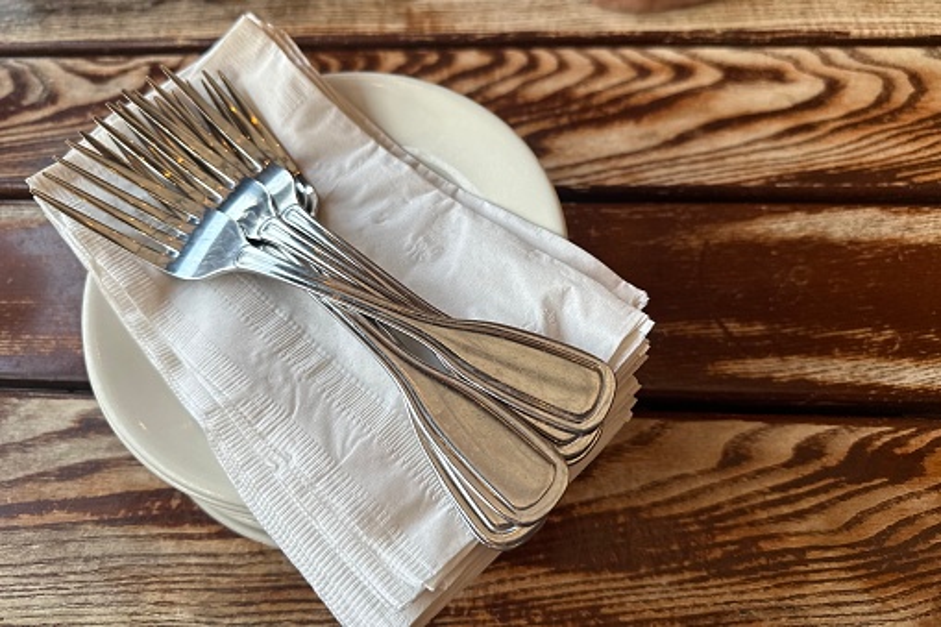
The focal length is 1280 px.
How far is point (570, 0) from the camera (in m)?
0.520
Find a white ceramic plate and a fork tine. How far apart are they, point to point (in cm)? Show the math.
White ceramic plate: at (415, 130), depth ≈ 43.9 cm
Fork tine: at (113, 233), depth ≈ 39.6 cm
Offset in the image plane ≈ 9.9 cm
Depth offset = 43.9 - 39.6 = 4.3 cm
Total distance = √(offset in the image plane² + depth offset²) = √(9.9² + 4.3²) = 10.8 cm
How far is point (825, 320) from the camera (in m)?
0.431
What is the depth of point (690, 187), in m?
0.465
